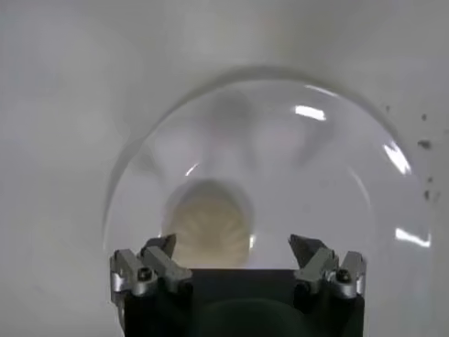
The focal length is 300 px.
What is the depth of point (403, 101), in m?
0.317
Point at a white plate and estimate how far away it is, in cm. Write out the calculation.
Pixel: (272, 135)
Opposite edges: (141, 147), (430, 238)
Apparent span = √((430 − 141)² + (238 − 147)²) = 303 px
Real span ≈ 29.8 cm
Distance from the camera = focal length × real span / apparent span = 300 × 29.8 / 303 = 29.5 cm
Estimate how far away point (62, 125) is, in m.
0.291
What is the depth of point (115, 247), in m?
0.283
